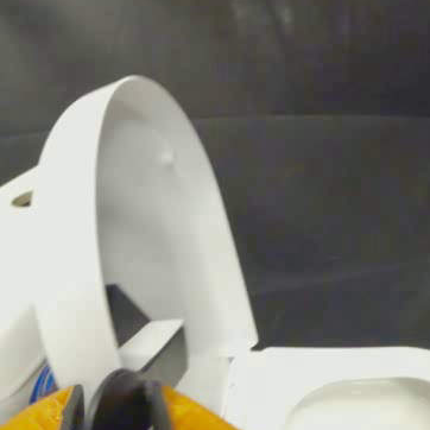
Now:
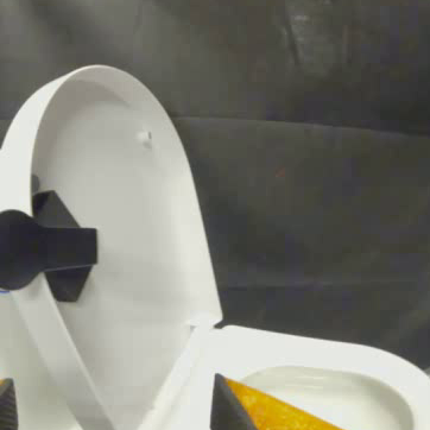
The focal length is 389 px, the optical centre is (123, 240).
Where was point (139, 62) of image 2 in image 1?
[128, 58]
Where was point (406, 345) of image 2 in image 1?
[419, 328]
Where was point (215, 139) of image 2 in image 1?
[219, 141]
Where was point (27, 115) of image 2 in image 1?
[65, 154]
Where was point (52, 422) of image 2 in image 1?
out of view
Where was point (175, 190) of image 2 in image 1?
[203, 212]
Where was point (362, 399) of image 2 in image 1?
[403, 399]
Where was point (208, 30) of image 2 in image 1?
[200, 18]
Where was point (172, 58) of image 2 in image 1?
[164, 53]
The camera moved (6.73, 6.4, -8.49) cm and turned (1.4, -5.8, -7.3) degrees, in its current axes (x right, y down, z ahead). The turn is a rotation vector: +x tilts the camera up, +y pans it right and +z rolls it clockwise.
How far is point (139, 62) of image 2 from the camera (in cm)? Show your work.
Match in image 1: (128, 58)
Lens distortion: too large to triangulate
Estimated depth: about 60.3 cm
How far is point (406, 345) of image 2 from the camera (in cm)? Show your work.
Match in image 1: (419, 328)
Lens distortion: too large to triangulate
Estimated depth: about 80.2 cm
